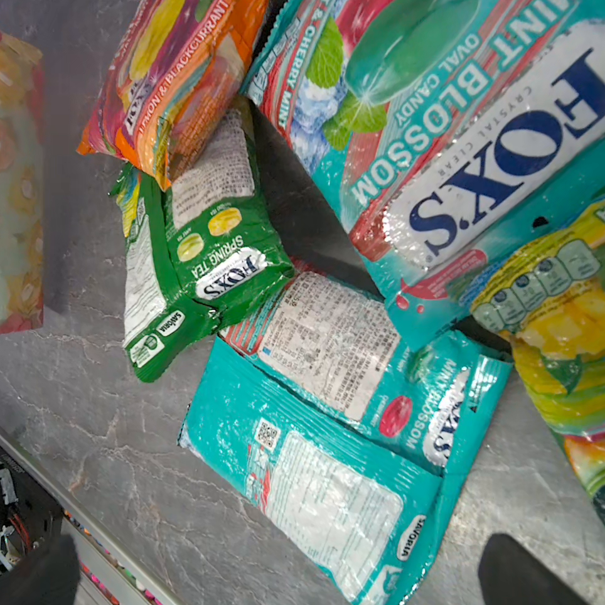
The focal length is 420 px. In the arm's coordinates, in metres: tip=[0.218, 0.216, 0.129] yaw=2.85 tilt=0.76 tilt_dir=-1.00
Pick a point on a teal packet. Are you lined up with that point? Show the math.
Teal packet: at (361, 507)
Where the gripper would land if it went straight down: (422, 448)
Offset right in the picture ≈ -0.022 m
Offset up in the picture ≈ -0.025 m
Picture right, in the arm's axes = (cos(yaw), sin(yaw)) = (cos(2.85), sin(2.85)) = (-0.958, 0.287)
Picture up, in the arm's axes = (-sin(yaw), cos(yaw)) = (-0.287, -0.958)
Move = offset right · picture right + offset up · picture up = -0.022 · (-0.958, 0.287) + (-0.025) · (-0.287, -0.958) = (0.028, 0.018) m
Goal = tip + move = (0.218, 0.216) + (0.028, 0.018) = (0.246, 0.234) m
Length of the move = √(0.028² + 0.018²) = 0.033 m
Lined up (within 0.02 m)? 0.033 ≥ 0.02, so no
